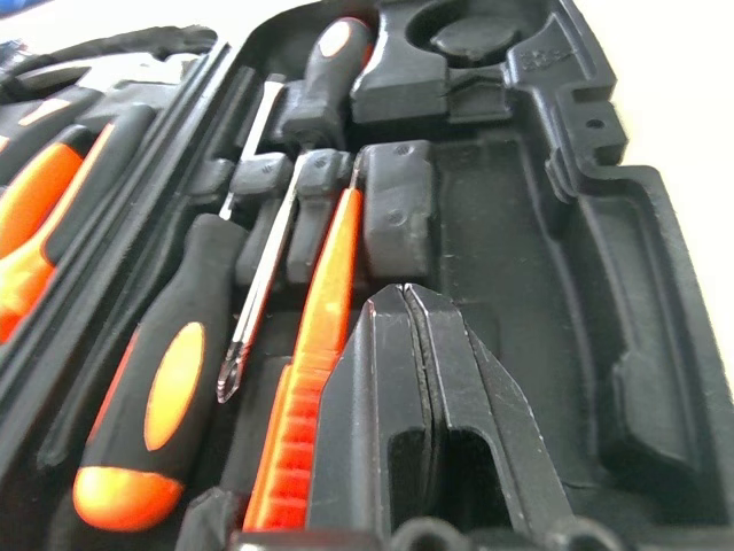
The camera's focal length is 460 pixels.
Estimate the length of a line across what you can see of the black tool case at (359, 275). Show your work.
Physical size: about 15.3 cm
Opposite edges: (57, 275), (694, 275)
Size in pixels = 694 - 57 = 637 px
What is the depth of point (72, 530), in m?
0.097
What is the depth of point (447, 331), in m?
0.073
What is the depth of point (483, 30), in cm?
18.5
